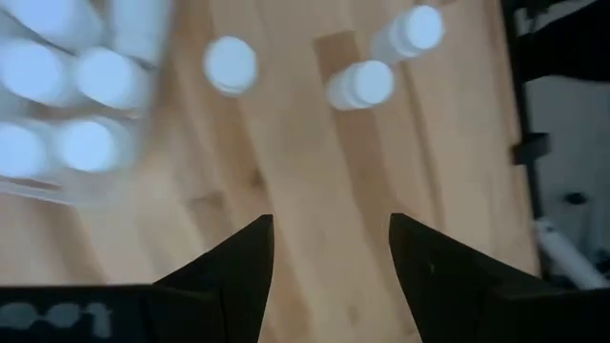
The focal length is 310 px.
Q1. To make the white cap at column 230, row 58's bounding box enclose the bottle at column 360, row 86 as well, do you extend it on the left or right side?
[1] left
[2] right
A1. 2

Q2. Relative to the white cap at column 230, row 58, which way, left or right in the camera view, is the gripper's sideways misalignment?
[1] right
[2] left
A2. 1

